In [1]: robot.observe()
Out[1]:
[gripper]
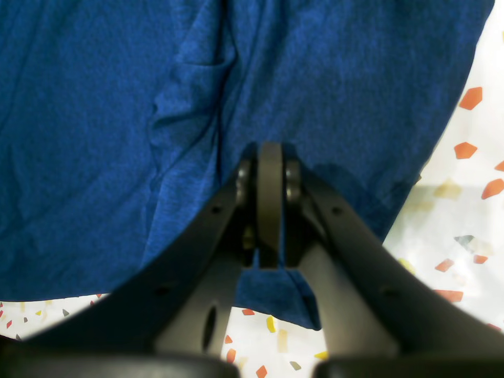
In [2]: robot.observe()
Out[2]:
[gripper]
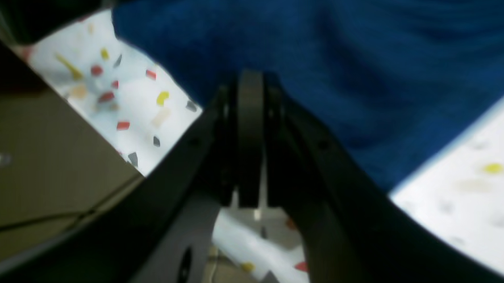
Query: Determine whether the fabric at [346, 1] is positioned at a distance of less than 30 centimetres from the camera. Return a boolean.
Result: True
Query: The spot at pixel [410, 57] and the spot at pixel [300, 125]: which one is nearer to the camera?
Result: spot at pixel [300, 125]
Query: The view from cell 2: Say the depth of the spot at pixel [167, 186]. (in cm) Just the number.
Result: 6.9
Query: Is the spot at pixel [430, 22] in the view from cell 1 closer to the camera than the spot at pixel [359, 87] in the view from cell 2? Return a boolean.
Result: True
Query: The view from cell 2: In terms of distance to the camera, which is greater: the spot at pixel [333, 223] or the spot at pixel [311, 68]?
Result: spot at pixel [311, 68]
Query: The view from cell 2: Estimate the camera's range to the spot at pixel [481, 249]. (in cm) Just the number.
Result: 16.9
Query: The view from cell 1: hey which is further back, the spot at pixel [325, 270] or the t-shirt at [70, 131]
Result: t-shirt at [70, 131]
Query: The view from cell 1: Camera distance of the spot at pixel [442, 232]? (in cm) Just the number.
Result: 14.8
